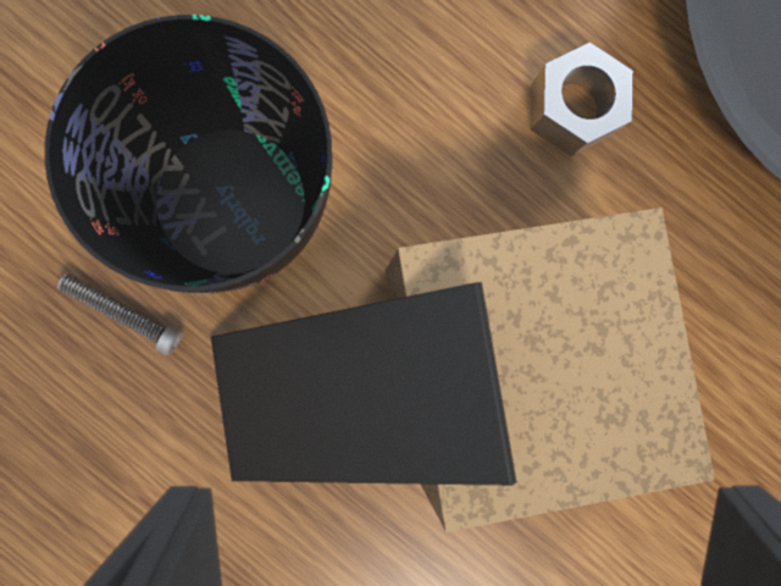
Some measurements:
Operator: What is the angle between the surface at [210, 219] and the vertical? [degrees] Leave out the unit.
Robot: 90
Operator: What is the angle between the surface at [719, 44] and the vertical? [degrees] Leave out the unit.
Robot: 53
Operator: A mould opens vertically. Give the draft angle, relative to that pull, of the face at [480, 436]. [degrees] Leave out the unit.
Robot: 49
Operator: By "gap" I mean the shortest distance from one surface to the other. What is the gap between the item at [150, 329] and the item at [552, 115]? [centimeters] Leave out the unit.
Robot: 18
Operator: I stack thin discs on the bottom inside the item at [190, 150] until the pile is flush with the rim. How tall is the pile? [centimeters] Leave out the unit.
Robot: 7
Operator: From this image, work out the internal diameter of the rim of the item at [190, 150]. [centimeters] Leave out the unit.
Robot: 9
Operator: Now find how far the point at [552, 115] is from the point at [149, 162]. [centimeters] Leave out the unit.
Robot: 17
